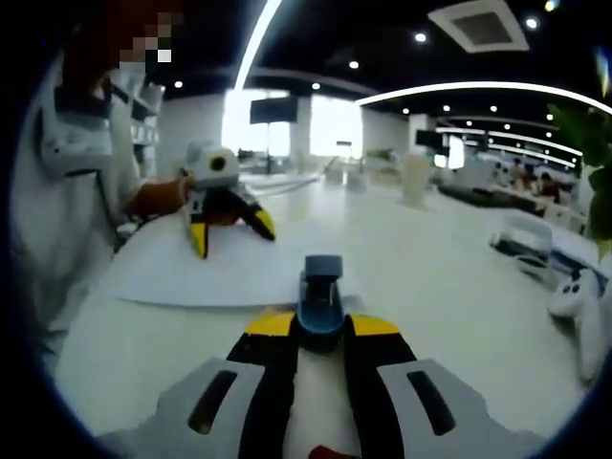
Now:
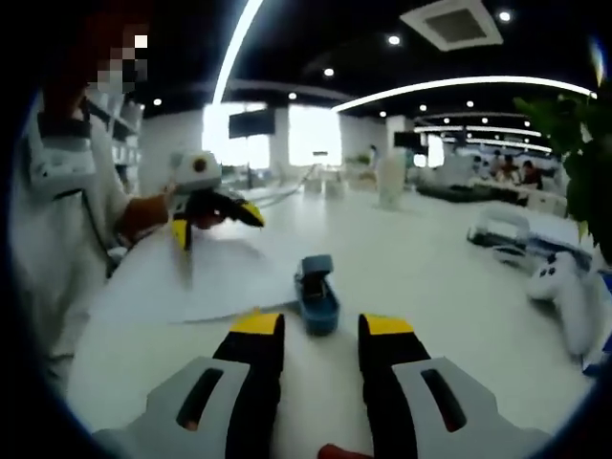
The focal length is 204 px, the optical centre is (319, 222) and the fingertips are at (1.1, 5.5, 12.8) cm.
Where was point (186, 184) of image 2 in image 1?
[203, 180]
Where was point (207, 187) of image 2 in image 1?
[224, 185]
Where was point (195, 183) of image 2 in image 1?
[212, 180]
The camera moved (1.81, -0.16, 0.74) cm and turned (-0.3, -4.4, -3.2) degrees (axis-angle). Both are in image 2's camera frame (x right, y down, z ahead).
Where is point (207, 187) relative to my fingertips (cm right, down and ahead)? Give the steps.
In image 1: (224, 185)
Lens distortion: too large to triangulate
Depth by eye ≈ 27.6 cm
Right of the camera ≈ -17.1 cm
Down from the camera ≈ -5.3 cm
From the fingertips = (right, down, depth) − fingertips = (-17.1, -5.3, 27.6) − (1.1, 5.5, 12.8) = (-18.2, -10.8, 14.8) cm
Would closing now pinch that exact spot? no
